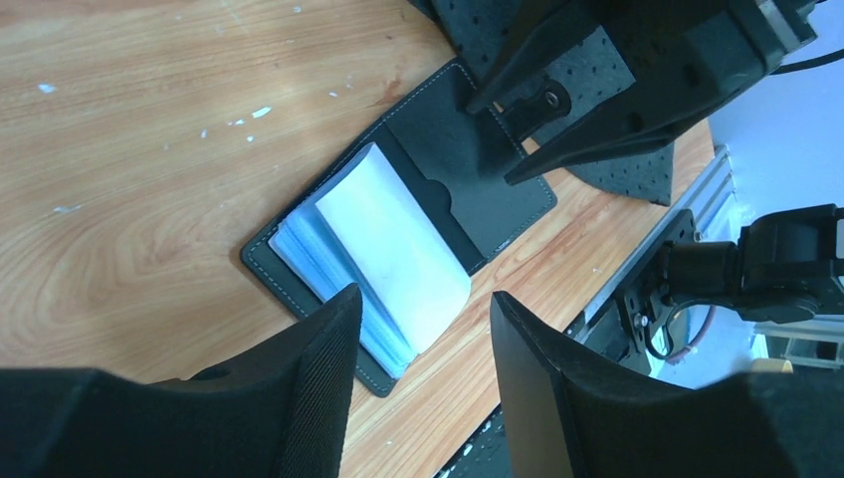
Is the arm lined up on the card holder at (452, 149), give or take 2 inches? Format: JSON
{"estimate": true}
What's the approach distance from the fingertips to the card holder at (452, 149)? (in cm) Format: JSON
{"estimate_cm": 11.2}
